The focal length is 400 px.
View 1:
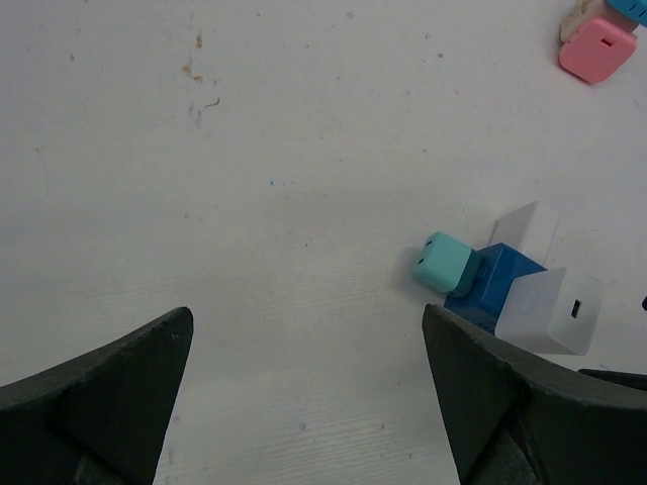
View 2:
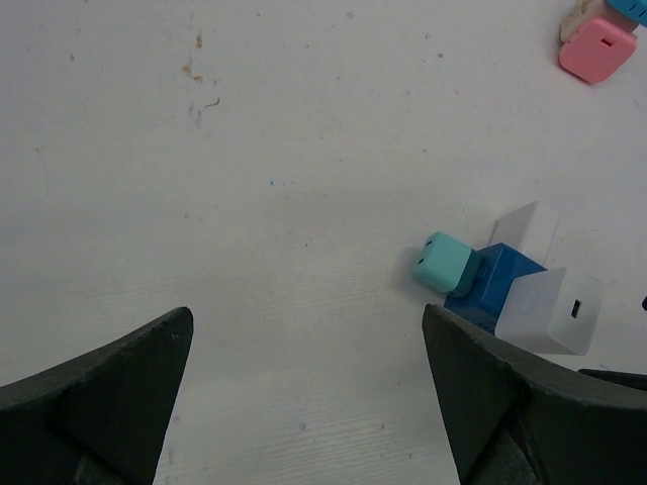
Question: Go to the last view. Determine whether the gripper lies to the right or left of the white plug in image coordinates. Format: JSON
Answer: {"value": "left"}

